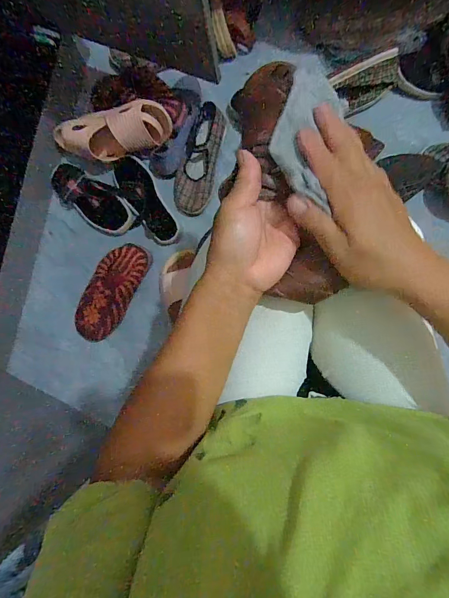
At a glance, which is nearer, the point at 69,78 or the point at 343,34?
the point at 343,34

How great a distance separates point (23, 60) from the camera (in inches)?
27.49

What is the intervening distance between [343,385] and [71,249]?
73.2 centimetres

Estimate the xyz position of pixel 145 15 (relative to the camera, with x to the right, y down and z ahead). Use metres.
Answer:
(-0.170, -0.612, 0.704)

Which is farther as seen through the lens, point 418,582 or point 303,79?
point 303,79

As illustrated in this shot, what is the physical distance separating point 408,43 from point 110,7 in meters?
0.624

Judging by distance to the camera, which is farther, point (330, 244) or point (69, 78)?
point (69, 78)

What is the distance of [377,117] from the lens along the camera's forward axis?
0.713 meters

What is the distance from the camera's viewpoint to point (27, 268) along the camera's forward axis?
0.792 m

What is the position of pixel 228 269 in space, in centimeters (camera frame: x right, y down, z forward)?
(0.3, -2.4, 26.4)

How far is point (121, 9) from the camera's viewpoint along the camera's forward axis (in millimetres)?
707

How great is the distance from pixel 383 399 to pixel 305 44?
74.8 cm

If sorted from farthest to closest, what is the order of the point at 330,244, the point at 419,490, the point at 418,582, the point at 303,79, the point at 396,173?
the point at 303,79, the point at 396,173, the point at 330,244, the point at 419,490, the point at 418,582

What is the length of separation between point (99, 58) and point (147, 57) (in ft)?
0.460

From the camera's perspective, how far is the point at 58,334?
85.4 centimetres

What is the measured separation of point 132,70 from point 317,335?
2.470 ft

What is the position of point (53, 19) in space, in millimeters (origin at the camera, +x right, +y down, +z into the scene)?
(-371, -608, 709)

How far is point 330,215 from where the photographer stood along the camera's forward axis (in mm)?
251

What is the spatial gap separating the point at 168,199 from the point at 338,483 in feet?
2.232

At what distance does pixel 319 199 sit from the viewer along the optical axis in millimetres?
253

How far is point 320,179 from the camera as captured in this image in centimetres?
25.4

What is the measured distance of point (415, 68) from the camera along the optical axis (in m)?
0.660

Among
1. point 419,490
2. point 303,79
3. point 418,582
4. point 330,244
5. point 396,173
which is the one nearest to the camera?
point 418,582
